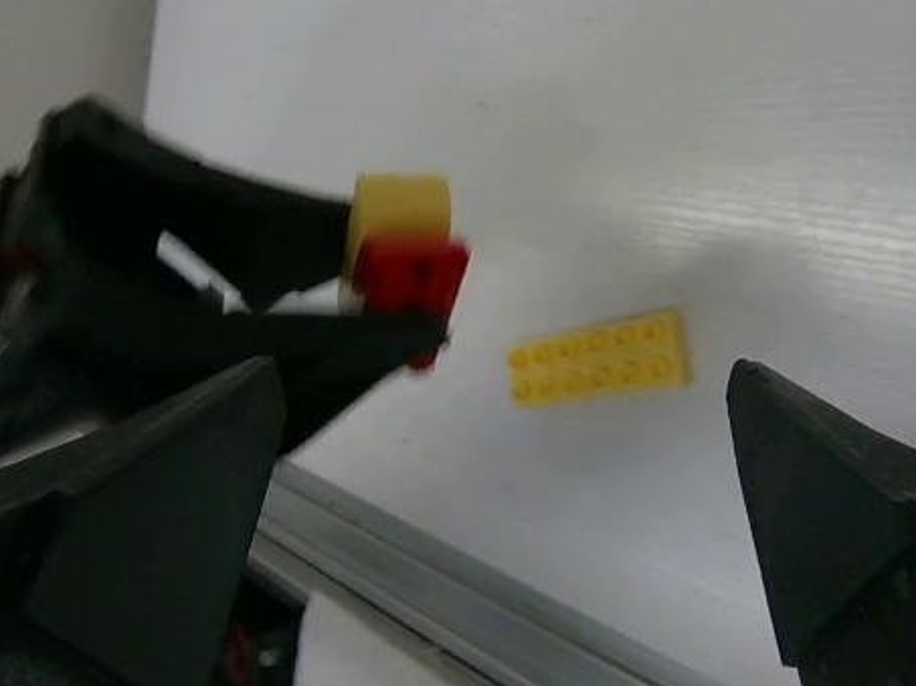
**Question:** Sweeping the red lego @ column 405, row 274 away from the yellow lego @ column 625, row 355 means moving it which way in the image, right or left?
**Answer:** Left

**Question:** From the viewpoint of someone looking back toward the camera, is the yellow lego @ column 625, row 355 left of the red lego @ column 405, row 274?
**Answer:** Yes

